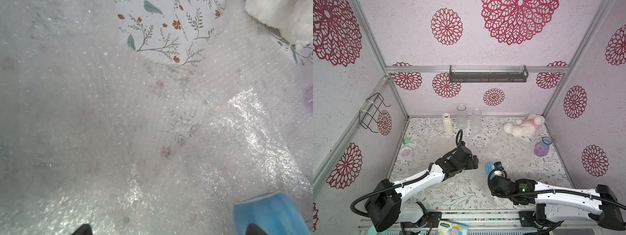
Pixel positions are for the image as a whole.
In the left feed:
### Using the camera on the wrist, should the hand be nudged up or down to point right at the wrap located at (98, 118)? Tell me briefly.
Go up to aim at the wrap located at (98, 118).

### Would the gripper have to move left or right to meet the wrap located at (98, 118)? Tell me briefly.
From what I can see, left.

